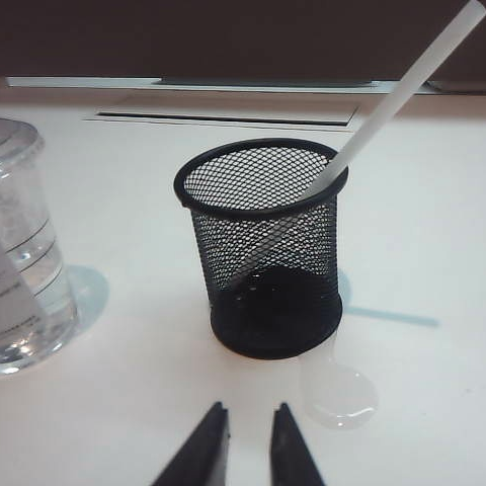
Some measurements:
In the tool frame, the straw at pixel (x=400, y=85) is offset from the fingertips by 0.048 m right, 0.039 m up and 0.125 m forward.
